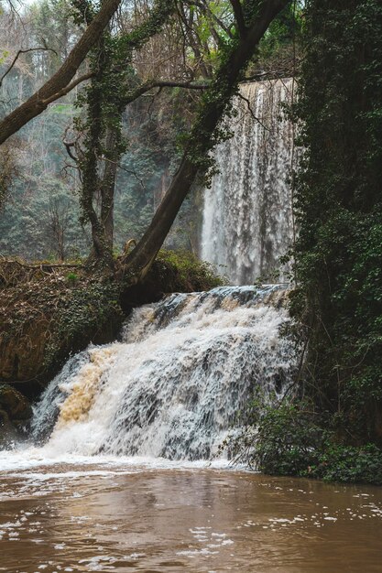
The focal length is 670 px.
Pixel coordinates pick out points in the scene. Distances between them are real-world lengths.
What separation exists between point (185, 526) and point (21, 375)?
9377 millimetres

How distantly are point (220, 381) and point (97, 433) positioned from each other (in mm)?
2139

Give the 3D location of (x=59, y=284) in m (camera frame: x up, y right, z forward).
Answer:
(0.05, -2.89, 14.65)

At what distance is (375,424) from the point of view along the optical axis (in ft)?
25.1

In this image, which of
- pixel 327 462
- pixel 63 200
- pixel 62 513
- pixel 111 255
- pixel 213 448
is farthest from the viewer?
pixel 63 200

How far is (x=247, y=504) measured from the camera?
534 cm

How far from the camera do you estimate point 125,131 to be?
33031 mm

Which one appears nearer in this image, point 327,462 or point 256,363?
point 327,462

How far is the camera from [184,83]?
50.1ft

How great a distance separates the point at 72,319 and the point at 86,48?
715 cm

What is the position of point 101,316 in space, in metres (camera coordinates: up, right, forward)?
(-0.62, -1.88, 13.99)

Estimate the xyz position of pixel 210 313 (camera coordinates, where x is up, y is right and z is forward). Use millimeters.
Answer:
(-515, 367, 12727)

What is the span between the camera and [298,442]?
7434 mm

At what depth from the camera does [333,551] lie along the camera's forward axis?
384 centimetres

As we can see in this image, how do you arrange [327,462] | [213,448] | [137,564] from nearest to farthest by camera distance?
1. [137,564]
2. [327,462]
3. [213,448]

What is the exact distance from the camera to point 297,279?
920cm

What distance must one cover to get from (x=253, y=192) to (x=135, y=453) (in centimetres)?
1437

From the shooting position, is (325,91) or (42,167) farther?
(42,167)

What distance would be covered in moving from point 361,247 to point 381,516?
3.83 meters

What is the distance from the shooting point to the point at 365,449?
23.5 feet

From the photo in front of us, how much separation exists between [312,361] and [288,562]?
5361mm

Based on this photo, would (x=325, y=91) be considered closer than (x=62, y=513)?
No

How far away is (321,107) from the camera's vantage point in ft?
31.3
